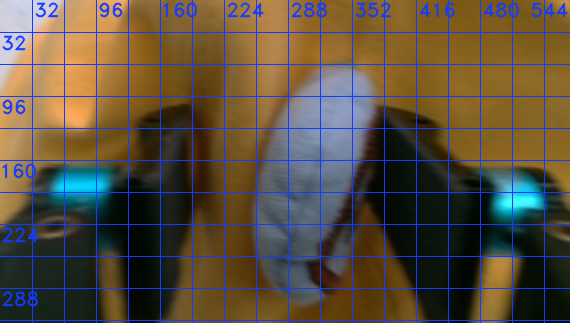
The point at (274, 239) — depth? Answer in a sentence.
The point at (274, 239) sits about 9.0 cm away.
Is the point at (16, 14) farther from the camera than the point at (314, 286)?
yes
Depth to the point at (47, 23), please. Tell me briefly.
Approximately 19.2 cm.
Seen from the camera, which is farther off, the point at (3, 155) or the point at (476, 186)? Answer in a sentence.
The point at (3, 155) is farther.
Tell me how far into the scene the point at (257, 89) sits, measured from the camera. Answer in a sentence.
That's 9.2 cm.
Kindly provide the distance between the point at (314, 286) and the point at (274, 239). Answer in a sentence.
I'd say 1.3 cm.
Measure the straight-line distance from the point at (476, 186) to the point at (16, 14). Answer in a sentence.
I get 19.9 cm.
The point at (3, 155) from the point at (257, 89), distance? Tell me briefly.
Close to 12.4 cm.
